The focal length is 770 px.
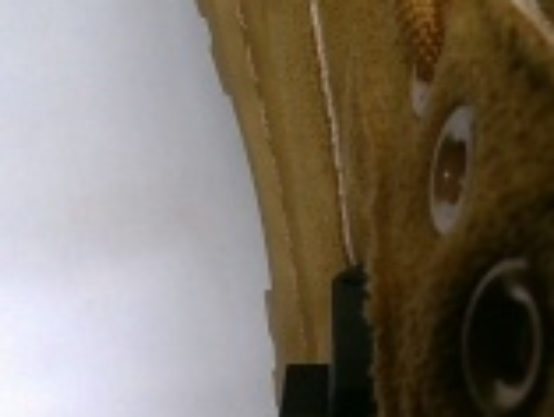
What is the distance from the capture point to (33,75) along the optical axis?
0.227m

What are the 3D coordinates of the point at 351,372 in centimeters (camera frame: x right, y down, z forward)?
(0.9, 2.0, 9.2)

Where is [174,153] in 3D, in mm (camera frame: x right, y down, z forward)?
(-29, -15, 229)

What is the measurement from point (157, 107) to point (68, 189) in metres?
0.035

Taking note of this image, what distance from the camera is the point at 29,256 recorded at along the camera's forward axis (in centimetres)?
23.0

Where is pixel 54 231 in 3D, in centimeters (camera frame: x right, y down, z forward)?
(-6.4, 0.7, 23.0)

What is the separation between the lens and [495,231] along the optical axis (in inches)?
2.63

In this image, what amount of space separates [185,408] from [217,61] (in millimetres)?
103

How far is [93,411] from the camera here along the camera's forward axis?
233 mm

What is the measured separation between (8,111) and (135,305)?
6.5 centimetres

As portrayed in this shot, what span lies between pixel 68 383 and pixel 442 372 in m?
0.185

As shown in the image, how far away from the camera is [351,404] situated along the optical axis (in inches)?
3.48

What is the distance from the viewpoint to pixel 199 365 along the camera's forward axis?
23.2cm

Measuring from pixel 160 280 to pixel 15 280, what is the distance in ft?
0.137

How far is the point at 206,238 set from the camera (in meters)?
0.230

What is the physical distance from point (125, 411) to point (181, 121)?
8.9cm

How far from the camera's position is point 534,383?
58 mm

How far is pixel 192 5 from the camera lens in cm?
22.6
